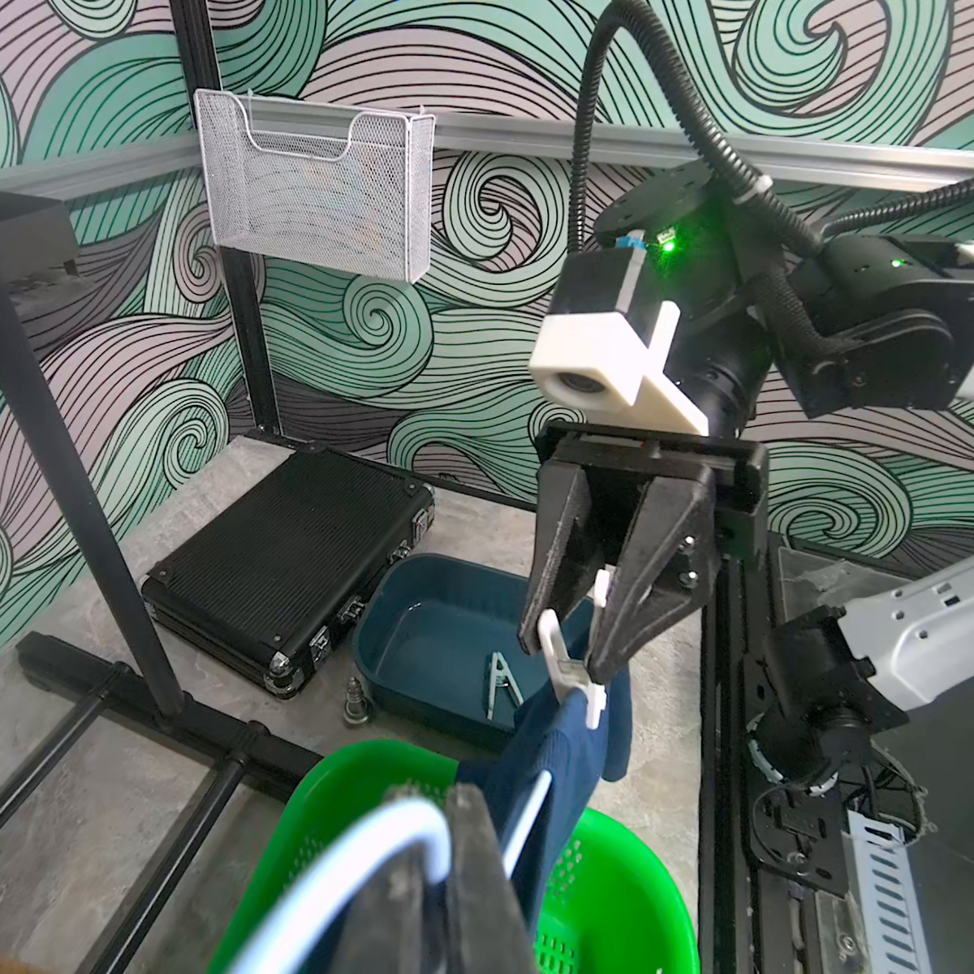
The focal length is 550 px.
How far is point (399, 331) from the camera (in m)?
0.766
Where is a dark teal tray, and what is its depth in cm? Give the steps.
Position in the image: (415, 624)
Edge pixels: (425, 724), (484, 565)
Size in the image = √((484 - 425)² + (724 - 565)²) = 170 px
Actual size ≈ 16.9 cm
Distance from the camera = focal length · actual size / size in the image = 550 · 16.9 / 170 = 54.7 cm
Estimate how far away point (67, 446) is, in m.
0.329
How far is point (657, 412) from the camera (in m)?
0.226
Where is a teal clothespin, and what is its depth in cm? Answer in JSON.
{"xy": [497, 678], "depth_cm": 55.1}
